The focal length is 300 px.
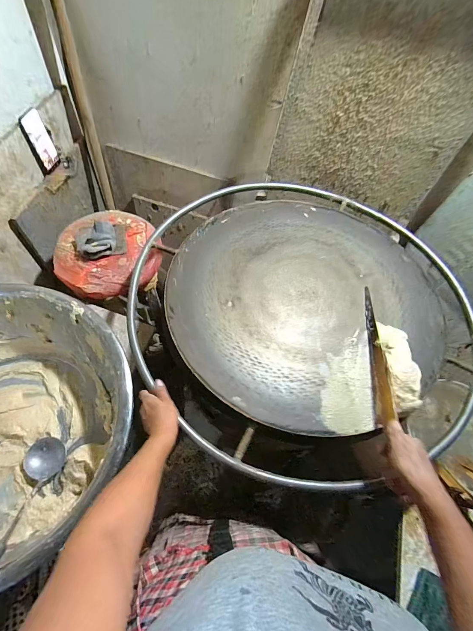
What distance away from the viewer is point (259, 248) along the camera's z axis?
2.583 feet

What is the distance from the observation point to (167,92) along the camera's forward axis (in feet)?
3.307

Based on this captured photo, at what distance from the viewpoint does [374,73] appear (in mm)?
833

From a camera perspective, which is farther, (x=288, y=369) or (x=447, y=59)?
(x=447, y=59)

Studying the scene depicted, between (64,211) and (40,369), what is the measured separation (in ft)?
2.105

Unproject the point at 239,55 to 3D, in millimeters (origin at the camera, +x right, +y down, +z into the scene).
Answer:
(1, -676, 879)

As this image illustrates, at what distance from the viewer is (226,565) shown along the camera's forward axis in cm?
24.3

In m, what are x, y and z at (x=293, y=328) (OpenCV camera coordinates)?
(0.122, 0.034, 0.666)

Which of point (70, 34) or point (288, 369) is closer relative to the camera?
point (288, 369)

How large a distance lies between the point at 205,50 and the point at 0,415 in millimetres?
1102

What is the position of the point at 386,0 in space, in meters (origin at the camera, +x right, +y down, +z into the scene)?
(0.309, -0.652, 0.742)

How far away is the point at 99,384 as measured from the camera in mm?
737

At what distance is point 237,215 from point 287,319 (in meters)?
0.341

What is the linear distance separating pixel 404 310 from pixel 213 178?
0.820 m

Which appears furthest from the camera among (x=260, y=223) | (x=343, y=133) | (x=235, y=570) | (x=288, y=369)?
(x=343, y=133)

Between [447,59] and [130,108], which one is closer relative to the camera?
[447,59]

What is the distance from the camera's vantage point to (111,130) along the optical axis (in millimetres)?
1106

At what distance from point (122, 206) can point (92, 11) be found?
1.829 feet

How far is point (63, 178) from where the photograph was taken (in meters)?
1.054

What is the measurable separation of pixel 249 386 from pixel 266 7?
0.881m

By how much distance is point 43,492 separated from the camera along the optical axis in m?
0.597

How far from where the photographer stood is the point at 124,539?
1.004 feet

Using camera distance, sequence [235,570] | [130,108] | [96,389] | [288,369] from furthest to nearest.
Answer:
[130,108] → [96,389] → [288,369] → [235,570]
